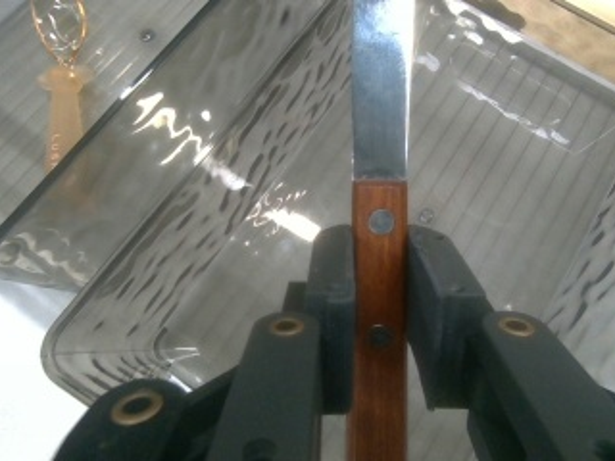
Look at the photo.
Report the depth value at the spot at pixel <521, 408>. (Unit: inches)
2.0 in
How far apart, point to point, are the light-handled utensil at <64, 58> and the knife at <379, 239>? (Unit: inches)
9.3 in
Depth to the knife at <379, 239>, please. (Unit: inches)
3.3 in
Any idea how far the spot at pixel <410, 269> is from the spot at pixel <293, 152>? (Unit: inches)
5.5 in
